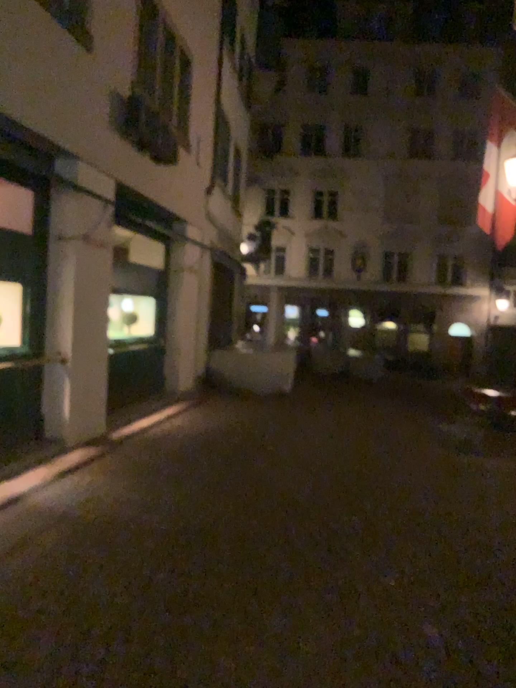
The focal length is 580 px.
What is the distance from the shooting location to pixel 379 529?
15.0 ft

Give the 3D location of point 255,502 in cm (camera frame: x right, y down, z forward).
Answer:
(-1, 142, 497)

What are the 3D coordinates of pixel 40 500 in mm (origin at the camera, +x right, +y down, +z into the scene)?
(-1713, 1292, 4594)

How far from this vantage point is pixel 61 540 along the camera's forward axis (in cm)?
391

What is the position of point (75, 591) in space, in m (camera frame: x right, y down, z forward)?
(-1.02, 1.43, 3.26)

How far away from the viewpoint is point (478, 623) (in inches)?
128

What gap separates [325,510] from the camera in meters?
4.86

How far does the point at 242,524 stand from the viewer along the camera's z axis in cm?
447

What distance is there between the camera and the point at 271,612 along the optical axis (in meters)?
3.18

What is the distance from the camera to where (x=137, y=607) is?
10.3 feet

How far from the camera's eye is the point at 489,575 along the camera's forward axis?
3926 mm

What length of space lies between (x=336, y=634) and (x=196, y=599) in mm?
797

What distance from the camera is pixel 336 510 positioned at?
4.88 meters

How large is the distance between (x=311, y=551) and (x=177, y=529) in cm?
100
